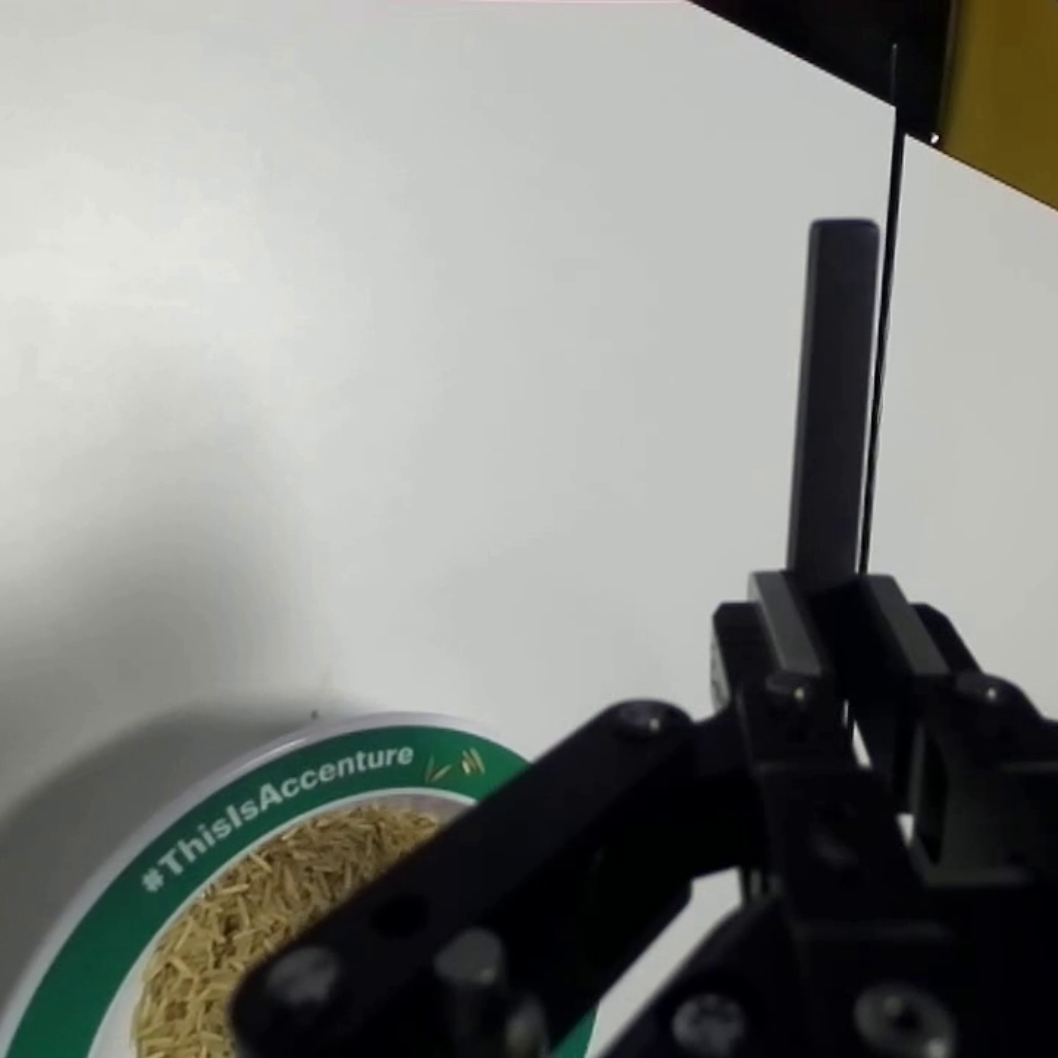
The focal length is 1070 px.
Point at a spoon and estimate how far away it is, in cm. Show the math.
Position in the image: (835, 404)
Endpoints: (823, 586), (848, 220)
Apparent size = sqrt((848 - 823)^2 + (586 - 220)^2) = 367 px
Actual size ≈ 5.5 cm
Distance = focal length * actual size / apparent size = 1070 * 5.5 / 367 = 16.0 cm
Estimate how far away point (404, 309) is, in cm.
31.4
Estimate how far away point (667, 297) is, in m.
0.384
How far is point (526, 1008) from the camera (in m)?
0.091
